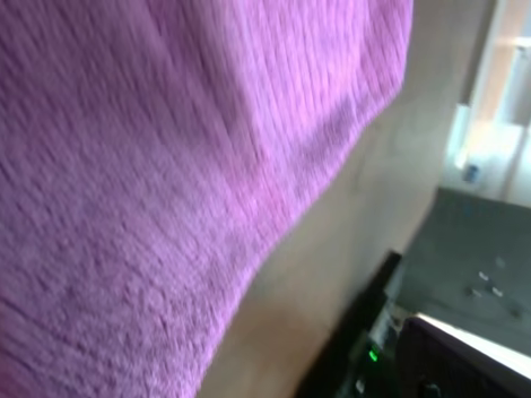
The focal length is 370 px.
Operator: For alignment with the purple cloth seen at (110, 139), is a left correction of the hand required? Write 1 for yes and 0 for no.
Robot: 1
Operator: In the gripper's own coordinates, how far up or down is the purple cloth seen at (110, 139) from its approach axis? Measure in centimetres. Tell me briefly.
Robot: Go 4.6 centimetres up.
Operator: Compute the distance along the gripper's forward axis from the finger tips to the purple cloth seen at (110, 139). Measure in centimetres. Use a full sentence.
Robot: Depth-wise, along the approach, the purple cloth seen at (110, 139) lies in front of the fingers by 2.1 centimetres.
